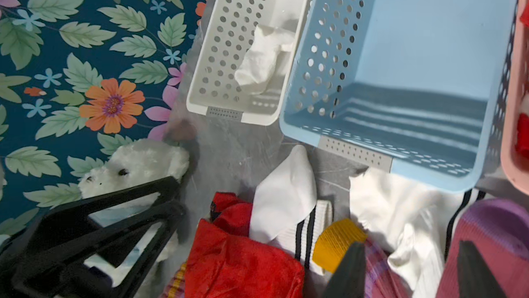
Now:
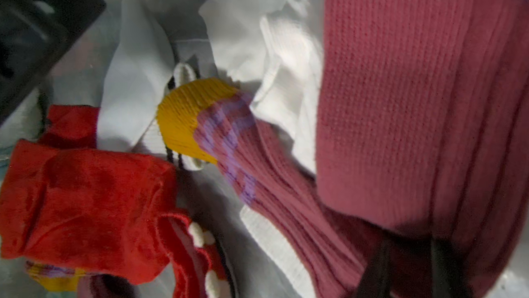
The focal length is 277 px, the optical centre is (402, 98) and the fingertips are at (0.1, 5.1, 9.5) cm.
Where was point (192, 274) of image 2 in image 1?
out of view
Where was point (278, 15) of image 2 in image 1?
[418, 226]
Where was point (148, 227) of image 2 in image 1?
out of view
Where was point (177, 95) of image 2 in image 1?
[332, 232]
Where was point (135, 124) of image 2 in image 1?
[277, 226]
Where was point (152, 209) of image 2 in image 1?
out of view
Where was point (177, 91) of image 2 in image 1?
[331, 229]
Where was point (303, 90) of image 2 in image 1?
[423, 266]
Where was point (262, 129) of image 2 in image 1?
[393, 276]
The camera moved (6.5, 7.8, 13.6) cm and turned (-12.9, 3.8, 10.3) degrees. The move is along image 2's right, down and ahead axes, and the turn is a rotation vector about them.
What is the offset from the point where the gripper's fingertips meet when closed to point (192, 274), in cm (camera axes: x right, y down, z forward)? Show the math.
Match in image 1: out of view, so can't triangulate
Depth by eye: about 17.3 cm
Right of the camera: about -13.2 cm
Down from the camera: about 10.3 cm
From the fingertips = (right, down, depth) - fingertips = (-13.2, 10.3, 17.3) - (0.1, 5.1, 9.5) = (-13.3, 5.2, 7.8) cm
If I closed now, would that point be between the fingertips? no
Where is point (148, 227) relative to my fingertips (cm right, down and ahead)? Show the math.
Match in image 1: out of view, so can't triangulate
Depth by eye: about 18.6 cm
Right of the camera: about -17.2 cm
Down from the camera: about 8.1 cm
From the fingertips = (right, down, depth) - fingertips = (-17.2, 8.1, 18.6) - (0.1, 5.1, 9.5) = (-17.3, 3.0, 9.1) cm
If I closed now, would that point be between the fingertips? no
